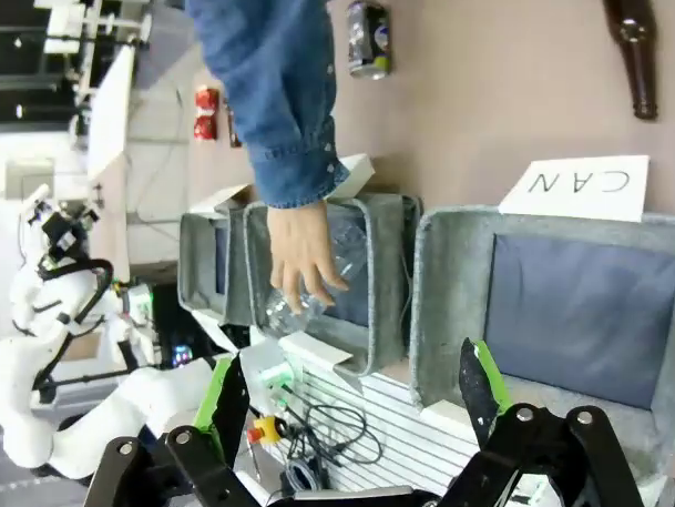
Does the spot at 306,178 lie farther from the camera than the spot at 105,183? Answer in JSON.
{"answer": false}

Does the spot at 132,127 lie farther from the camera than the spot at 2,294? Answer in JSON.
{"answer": false}

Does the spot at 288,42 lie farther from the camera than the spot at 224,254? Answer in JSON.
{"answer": false}

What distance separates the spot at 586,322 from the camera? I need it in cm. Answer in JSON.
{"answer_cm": 35.5}

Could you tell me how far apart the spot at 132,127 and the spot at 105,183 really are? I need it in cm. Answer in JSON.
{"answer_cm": 35.6}

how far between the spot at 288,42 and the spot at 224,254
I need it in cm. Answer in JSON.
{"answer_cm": 62.1}

